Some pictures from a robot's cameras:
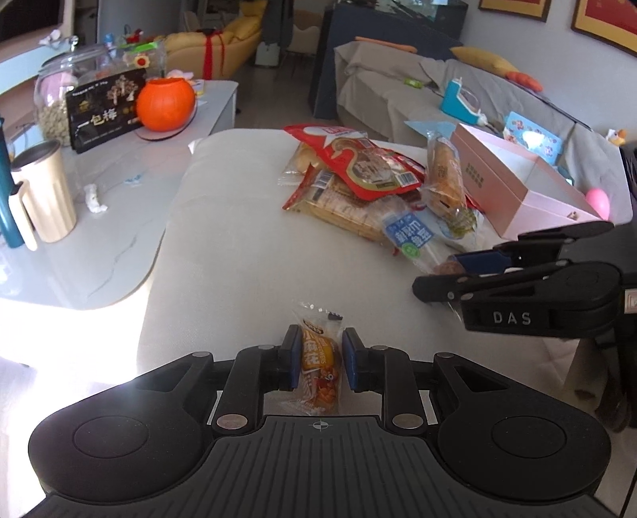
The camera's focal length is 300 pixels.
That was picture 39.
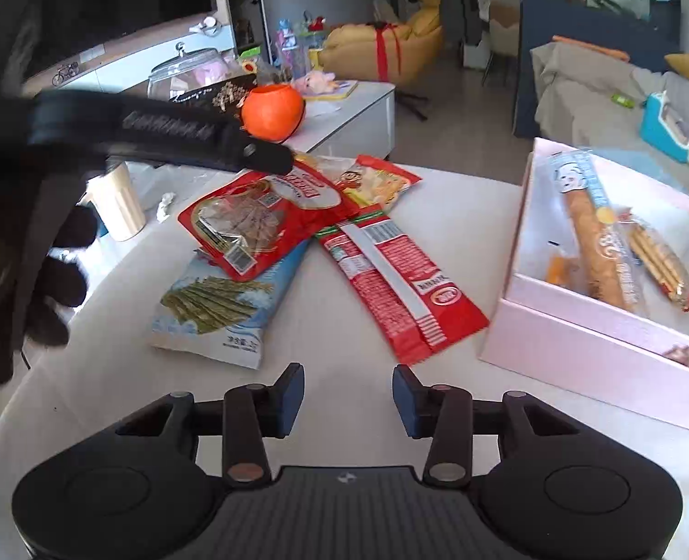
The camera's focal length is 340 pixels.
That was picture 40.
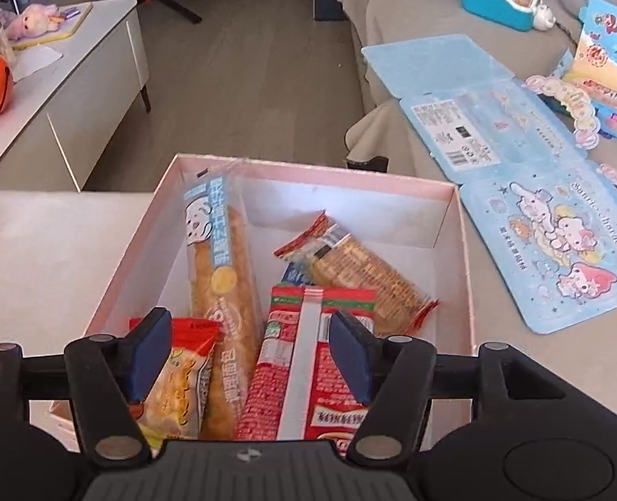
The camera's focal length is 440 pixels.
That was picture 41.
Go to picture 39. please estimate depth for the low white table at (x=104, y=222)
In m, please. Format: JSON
{"result_m": 0.367}
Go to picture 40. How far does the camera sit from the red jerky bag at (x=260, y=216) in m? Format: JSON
{"result_m": 0.239}
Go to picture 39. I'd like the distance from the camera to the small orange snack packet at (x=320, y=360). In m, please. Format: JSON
{"result_m": 0.131}
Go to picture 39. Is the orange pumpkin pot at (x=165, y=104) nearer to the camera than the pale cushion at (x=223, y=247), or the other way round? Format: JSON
{"result": "pale cushion"}
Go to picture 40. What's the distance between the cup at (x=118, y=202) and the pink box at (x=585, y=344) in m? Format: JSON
{"result_m": 0.631}
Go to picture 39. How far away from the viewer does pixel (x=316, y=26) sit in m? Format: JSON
{"result_m": 2.263}
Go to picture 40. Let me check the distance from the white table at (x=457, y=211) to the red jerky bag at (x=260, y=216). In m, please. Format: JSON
{"result_m": 0.165}
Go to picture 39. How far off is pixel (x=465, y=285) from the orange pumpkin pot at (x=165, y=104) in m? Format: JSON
{"result_m": 0.698}
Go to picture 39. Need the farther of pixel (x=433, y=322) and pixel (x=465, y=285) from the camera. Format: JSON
{"result": "pixel (x=433, y=322)"}
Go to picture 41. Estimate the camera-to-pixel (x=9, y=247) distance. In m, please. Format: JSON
{"result_m": 0.314}
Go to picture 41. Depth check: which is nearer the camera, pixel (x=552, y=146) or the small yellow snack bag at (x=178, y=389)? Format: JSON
{"result": "small yellow snack bag at (x=178, y=389)"}
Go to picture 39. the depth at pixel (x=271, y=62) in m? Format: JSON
{"result_m": 3.391}
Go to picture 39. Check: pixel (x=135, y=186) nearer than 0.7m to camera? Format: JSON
{"result": true}
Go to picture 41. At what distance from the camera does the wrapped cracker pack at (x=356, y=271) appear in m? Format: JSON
{"result_m": 0.278}
